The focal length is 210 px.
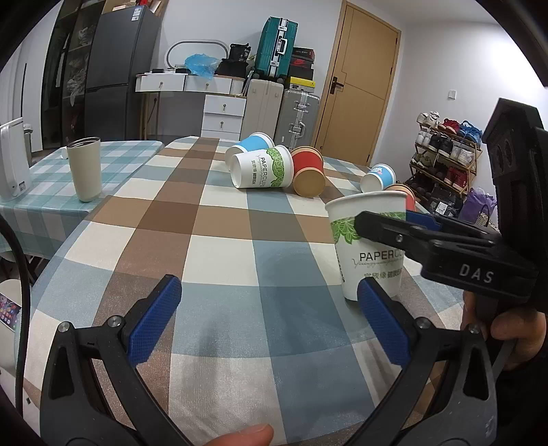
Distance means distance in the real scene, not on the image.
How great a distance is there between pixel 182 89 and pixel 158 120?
2.703 feet

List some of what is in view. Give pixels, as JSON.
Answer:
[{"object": "beige tumbler", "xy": [84, 168]}, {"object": "white kettle", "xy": [12, 160]}]

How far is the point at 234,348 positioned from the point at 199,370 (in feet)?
0.107

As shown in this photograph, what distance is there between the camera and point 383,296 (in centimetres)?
8.7

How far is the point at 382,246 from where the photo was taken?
0.145 metres

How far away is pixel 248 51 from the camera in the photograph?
1.502 metres

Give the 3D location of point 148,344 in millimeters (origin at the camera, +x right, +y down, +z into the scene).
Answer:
(-50, 52, 66)

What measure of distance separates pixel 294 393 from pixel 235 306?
0.089 metres

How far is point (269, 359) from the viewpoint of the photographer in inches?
5.14

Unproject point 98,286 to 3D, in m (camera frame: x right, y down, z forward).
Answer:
(-0.157, 0.063, 0.140)

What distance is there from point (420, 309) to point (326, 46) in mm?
3020

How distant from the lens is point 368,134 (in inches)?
106.29

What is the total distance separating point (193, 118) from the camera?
2188mm

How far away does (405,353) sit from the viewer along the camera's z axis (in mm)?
55

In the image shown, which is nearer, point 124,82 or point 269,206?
point 269,206

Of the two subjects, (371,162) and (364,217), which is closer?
(364,217)

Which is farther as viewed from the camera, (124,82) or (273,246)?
(124,82)

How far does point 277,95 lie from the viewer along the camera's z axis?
1686 millimetres
